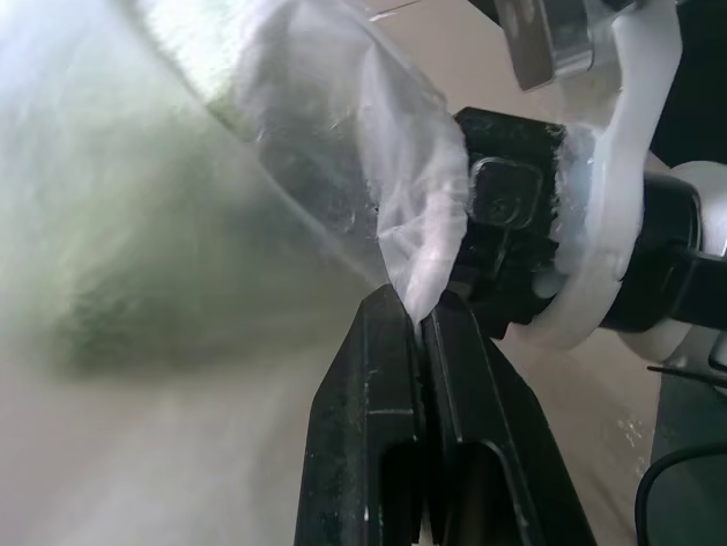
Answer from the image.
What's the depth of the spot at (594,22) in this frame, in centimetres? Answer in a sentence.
From where the picture was taken, the spot at (594,22) is about 9.1 cm away.

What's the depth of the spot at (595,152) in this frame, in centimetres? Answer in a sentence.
Looking through the camera, the spot at (595,152) is about 9.6 cm away.

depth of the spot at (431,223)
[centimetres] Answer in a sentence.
The camera is separated from the spot at (431,223) by 8.1 cm.

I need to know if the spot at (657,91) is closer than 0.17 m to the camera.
yes

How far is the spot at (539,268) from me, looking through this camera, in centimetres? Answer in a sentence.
Seen from the camera, the spot at (539,268) lies at a depth of 10.1 cm.

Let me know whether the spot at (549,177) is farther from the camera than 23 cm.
no

